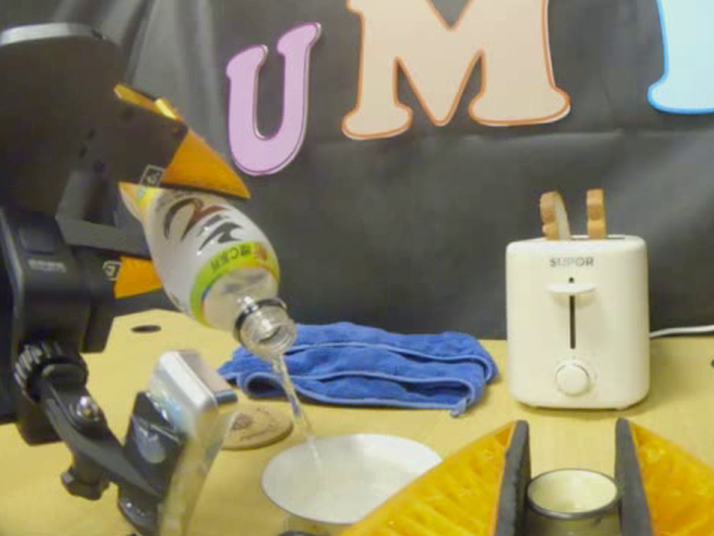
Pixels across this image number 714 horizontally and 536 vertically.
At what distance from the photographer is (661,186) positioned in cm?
62.5

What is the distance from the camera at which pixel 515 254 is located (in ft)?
1.417

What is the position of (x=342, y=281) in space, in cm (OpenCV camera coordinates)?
(-3.1, 3.0, 96.0)

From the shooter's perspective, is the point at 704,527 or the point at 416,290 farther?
the point at 416,290

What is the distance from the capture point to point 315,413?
1.575 feet

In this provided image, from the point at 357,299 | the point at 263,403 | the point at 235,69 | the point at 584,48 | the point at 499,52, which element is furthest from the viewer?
the point at 235,69

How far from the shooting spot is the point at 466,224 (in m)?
0.815

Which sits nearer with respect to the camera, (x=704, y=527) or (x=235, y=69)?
(x=704, y=527)

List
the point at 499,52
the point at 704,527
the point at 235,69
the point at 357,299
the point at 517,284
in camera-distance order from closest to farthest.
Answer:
the point at 704,527 → the point at 517,284 → the point at 499,52 → the point at 357,299 → the point at 235,69

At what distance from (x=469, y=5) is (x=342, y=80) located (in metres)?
0.306

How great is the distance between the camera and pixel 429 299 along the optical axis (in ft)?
2.855

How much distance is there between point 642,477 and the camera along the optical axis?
0.307 ft

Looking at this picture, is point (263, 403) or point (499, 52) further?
point (499, 52)

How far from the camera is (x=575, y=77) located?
2.252 ft

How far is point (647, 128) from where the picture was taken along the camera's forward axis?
0.631 meters

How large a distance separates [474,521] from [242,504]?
27.0cm

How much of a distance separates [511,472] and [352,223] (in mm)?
836

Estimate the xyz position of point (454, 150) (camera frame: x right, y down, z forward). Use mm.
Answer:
(167, -236, 813)

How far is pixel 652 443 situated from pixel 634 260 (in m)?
0.313

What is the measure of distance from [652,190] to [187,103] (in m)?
1.149

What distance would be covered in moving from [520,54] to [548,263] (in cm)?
54.7

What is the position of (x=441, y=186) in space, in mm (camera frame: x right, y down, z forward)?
(148, -165, 832)

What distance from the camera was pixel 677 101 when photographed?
592mm
